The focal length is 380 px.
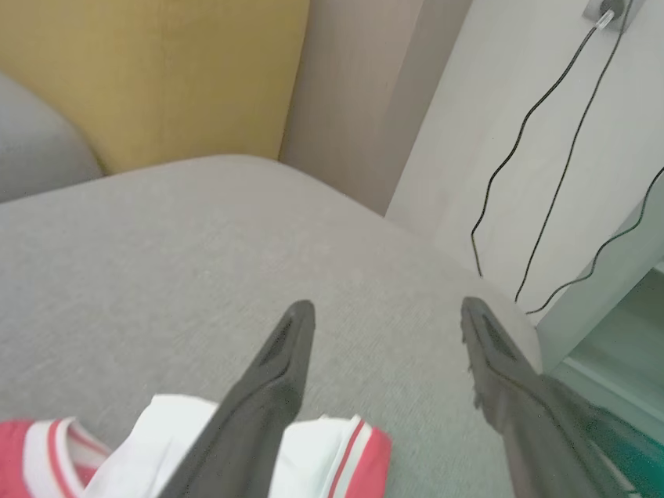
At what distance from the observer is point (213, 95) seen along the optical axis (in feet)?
2.054

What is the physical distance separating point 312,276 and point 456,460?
22.6 cm

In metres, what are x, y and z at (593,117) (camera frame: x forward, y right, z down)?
(0.723, 0.526, -0.270)

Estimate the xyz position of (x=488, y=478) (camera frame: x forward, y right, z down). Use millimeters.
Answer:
(277, 124, 183)

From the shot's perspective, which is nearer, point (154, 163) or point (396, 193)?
point (154, 163)

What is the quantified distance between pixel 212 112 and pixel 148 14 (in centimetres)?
15.6

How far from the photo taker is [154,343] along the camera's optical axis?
0.287 metres

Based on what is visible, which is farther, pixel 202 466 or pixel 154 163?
pixel 154 163

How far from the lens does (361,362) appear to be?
331 mm

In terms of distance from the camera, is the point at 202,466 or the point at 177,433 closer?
the point at 202,466

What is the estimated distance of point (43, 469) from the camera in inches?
7.94

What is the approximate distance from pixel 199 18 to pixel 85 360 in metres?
0.472

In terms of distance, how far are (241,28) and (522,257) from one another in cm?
75.1

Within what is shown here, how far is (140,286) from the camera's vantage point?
1.088ft

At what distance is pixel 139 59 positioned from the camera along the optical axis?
20.96 inches

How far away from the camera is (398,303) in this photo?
42.2cm

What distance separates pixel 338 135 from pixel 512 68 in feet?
1.291

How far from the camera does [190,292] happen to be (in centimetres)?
34.0

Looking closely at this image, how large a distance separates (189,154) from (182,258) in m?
0.321

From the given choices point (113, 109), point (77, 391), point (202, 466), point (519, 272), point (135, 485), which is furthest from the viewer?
point (519, 272)

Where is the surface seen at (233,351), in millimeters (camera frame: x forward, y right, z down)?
(300, -74, 78)

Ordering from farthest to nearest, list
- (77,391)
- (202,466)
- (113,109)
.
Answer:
1. (113,109)
2. (77,391)
3. (202,466)

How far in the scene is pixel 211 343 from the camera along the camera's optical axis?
0.984 ft
